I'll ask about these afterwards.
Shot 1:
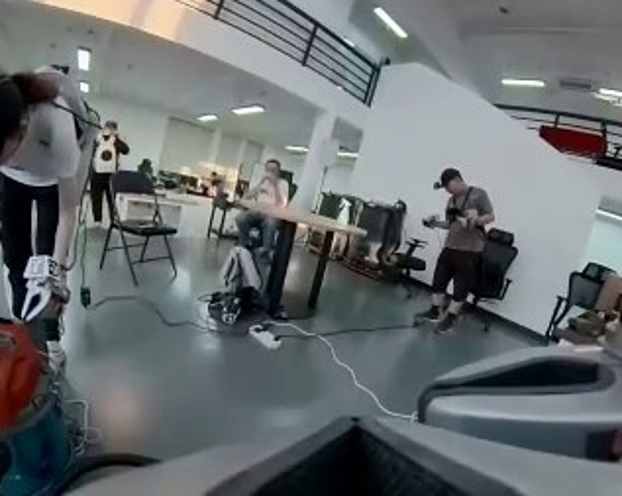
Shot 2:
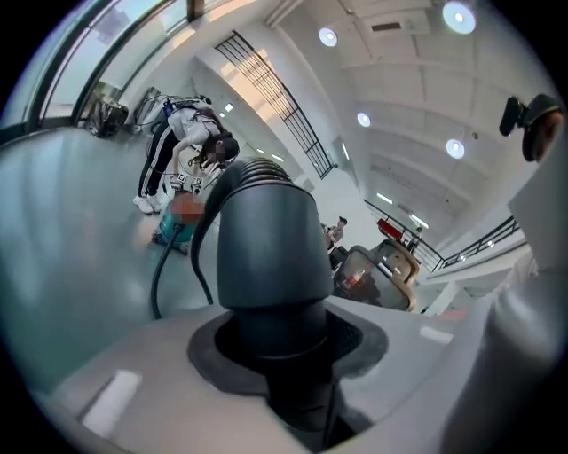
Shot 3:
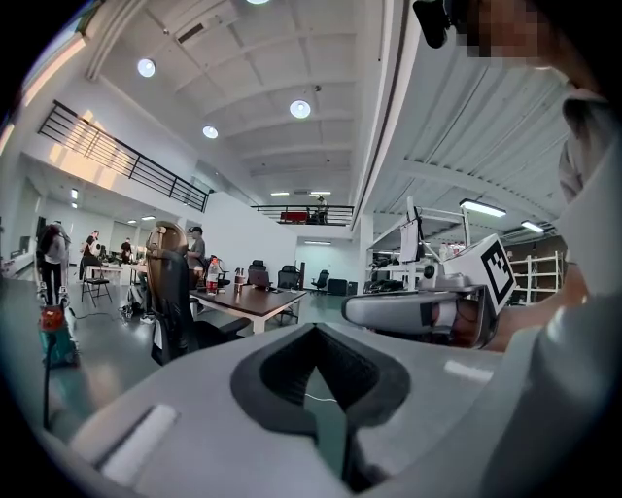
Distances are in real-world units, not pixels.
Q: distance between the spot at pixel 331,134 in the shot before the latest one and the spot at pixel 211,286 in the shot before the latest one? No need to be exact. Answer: about 632cm
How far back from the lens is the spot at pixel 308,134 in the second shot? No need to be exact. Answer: about 439cm
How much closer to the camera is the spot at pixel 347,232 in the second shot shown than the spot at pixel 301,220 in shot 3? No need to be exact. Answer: 179cm
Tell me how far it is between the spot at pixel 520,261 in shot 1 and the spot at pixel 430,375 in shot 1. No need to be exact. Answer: about 242cm
